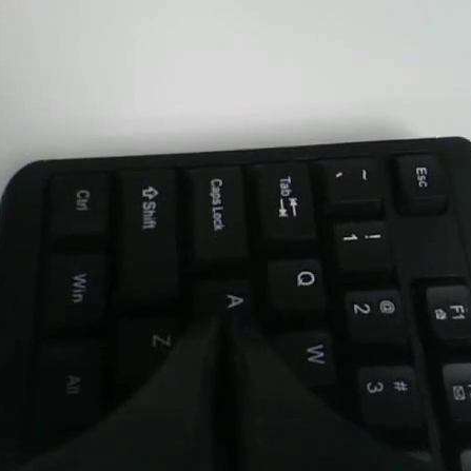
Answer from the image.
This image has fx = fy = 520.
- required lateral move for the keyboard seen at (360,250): Right.
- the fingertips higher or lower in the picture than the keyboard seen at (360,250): Lower.
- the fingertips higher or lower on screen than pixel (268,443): Higher.
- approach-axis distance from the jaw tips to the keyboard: 27 millimetres.
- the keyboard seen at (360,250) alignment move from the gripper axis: 37 millimetres right; 21 millimetres up.
